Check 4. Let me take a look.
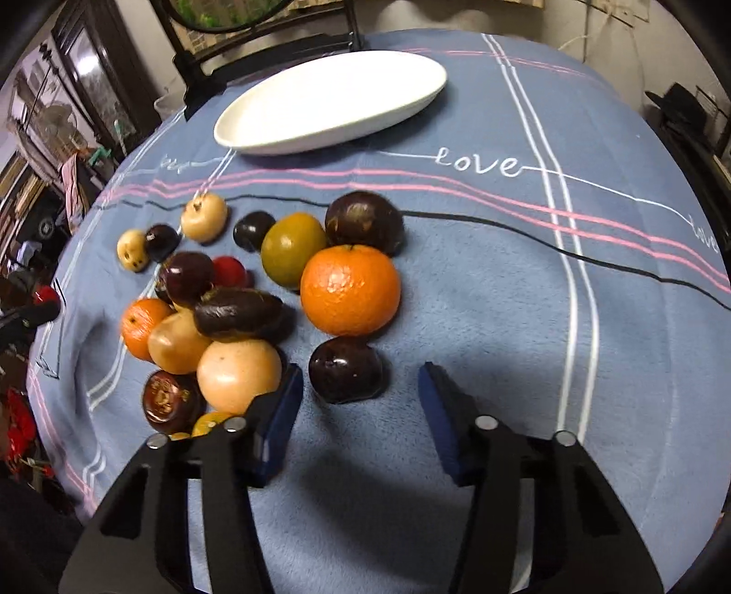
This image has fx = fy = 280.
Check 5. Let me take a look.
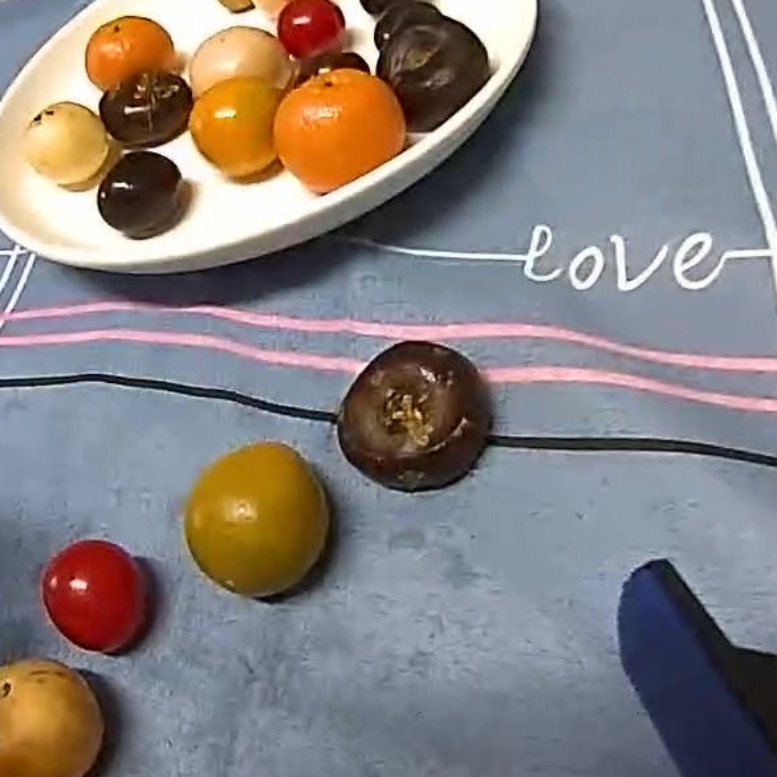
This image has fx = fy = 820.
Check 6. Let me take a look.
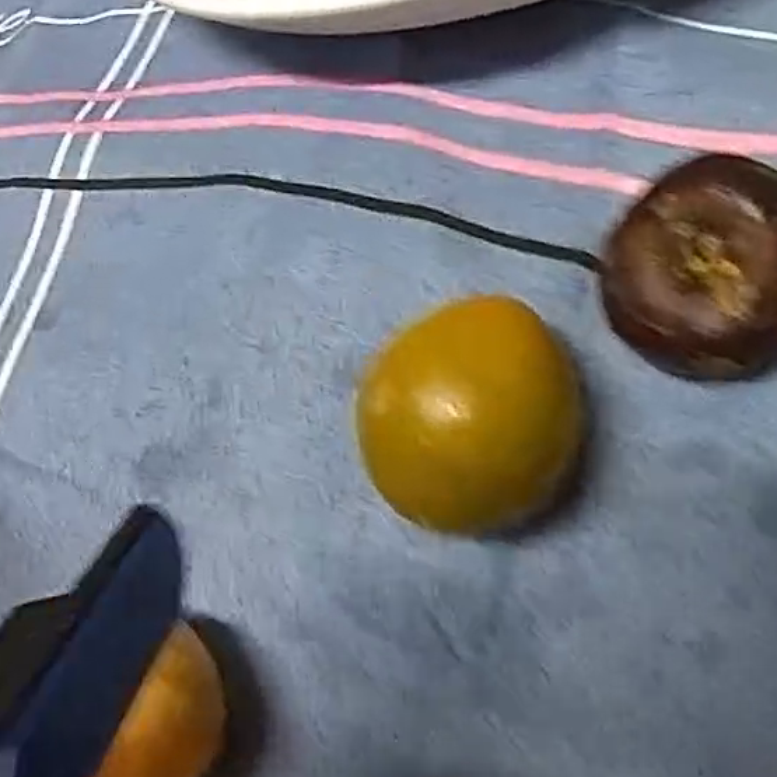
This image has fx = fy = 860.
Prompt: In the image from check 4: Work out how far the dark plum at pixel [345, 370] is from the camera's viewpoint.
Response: about 111 millimeters

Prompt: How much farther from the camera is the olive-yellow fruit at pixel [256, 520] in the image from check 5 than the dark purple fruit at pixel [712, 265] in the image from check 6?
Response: 57 millimeters

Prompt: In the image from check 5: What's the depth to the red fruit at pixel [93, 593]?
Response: about 216 millimeters

